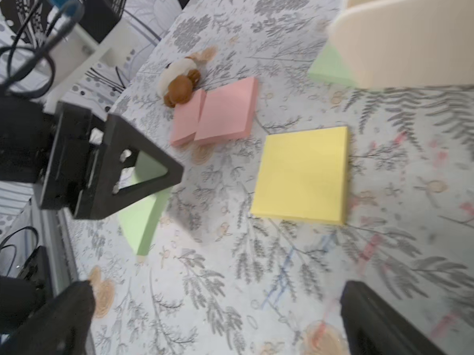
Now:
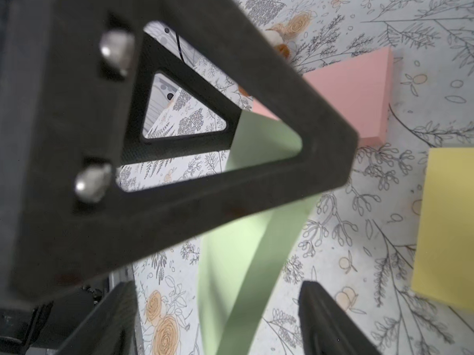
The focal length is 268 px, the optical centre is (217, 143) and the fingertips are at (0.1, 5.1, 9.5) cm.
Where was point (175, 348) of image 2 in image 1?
[112, 299]
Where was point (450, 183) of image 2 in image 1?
[273, 153]
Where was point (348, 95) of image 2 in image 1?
[231, 107]
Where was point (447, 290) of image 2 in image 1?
[265, 208]
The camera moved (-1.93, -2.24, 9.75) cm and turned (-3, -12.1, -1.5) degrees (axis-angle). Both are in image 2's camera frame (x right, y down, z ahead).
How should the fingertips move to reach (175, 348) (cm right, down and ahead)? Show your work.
Same point in image 1: (112, 299)
Lens distortion: small
Corrected for the turn = (112, 299) rotated by (3, 12.1, 1.5) degrees = (172, 271)
Parallax in y = 271 - 348 = -77 px
Pixels from centre = 271 - 143 = 128 px
Depth = (focal length * move down - pixels from centre * move ahead) / parallax = (268 * (-2.24) - 128 * 9.75) / (-77) = (-600.32 - 1248) / (-77) = -1848.32 / (-77) = 24.0 cm
Right of the camera ≈ -3.7 cm
Down from the camera ≈ 17.1 cm
Offset = (right, down, depth) - fingertips = (-3.7, 17.1, 24.0) - (0.1, 5.1, 9.5) = (-3.8, 12.0, 14.5) cm
Is that point where the fingertips would close? no
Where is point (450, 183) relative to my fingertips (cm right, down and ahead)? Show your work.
Same point in image 1: (273, 153)
Lens distortion: small
Corrected for the turn = (273, 153) rotated by (3, 12.1, 1.5) degrees = (336, 141)
Parallax in x = 336 - 450 = -114 px
Pixels from centre = 336 - 217 = 119 px
Depth = (focal length * move right - pixels from centre * move ahead) / parallax = (268 * (-1.93) - 119 * 9.75) / (-114) = (-517.24 - 1160.25) / (-114) = -1677.49 / (-114) = 14.7 cm
Right of the camera ≈ 12.9 cm
Down from the camera ≈ 2.0 cm
Offset = (right, down, depth) - fingertips = (12.9, 2.0, 14.7) - (0.1, 5.1, 9.5) = (12.8, -3.1, 5.2) cm
Is that point where the fingertips would close? no
